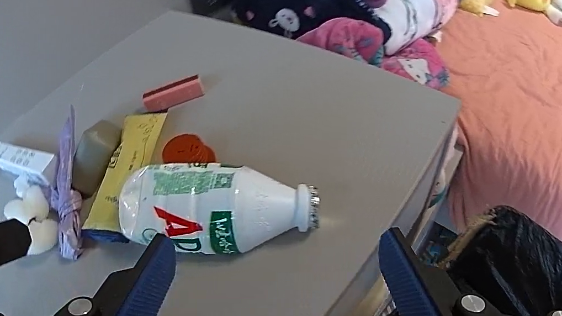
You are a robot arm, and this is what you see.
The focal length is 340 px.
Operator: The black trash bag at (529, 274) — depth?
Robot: 29 centimeters
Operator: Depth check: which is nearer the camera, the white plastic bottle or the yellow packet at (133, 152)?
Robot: the white plastic bottle
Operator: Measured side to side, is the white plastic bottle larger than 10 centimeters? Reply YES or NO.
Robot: NO
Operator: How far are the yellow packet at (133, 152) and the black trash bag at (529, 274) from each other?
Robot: 43 centimeters
